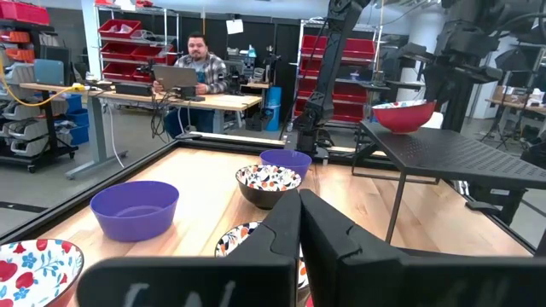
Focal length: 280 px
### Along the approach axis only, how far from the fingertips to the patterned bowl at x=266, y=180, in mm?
~400 millimetres

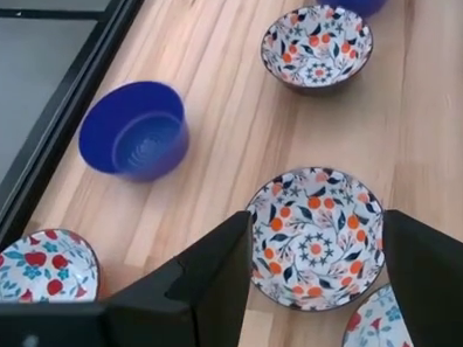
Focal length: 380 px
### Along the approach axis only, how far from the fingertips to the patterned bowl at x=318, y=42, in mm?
~377 millimetres

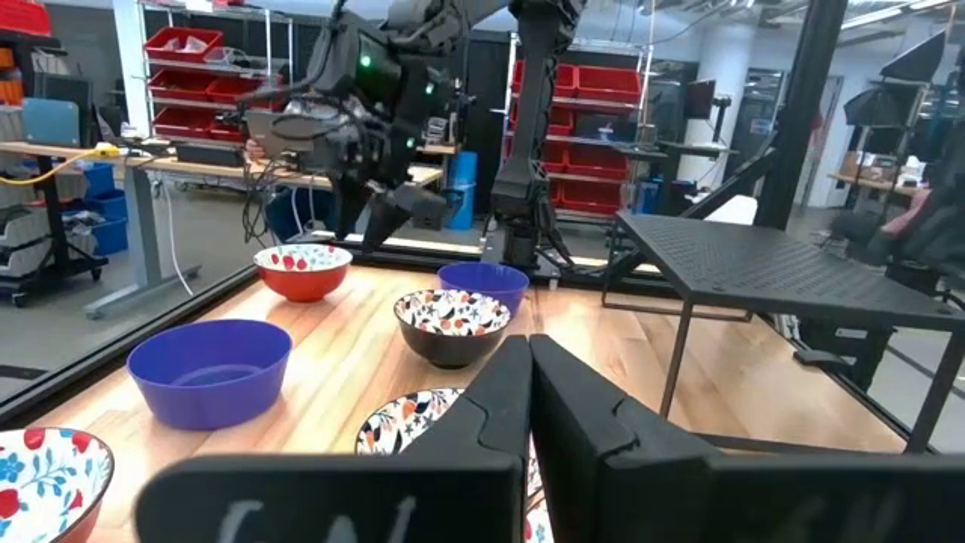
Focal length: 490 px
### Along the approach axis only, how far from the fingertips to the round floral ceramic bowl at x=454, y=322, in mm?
~396 millimetres

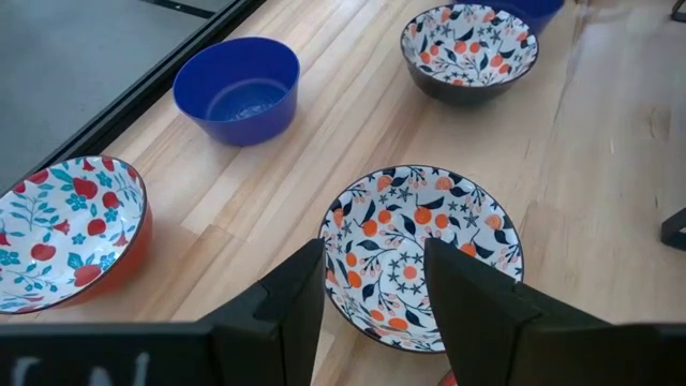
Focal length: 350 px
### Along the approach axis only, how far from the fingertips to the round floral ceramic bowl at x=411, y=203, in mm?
~141 millimetres

